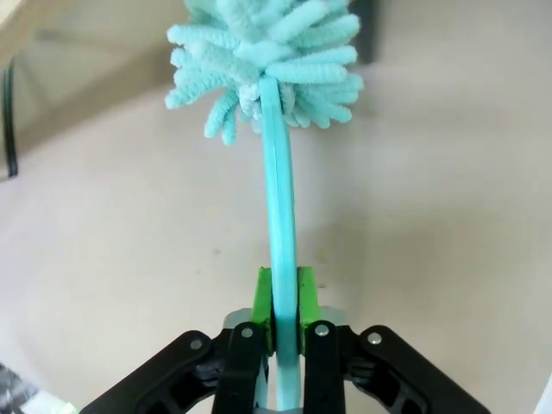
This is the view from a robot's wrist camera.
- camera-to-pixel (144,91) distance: 216 millimeters.
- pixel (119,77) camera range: 219 millimeters.
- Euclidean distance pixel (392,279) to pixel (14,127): 437 millimeters.
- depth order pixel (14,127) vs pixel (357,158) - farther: Pixel (14,127).
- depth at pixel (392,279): 198 millimeters.
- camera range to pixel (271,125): 116 millimeters.
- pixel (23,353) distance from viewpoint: 410 millimeters.
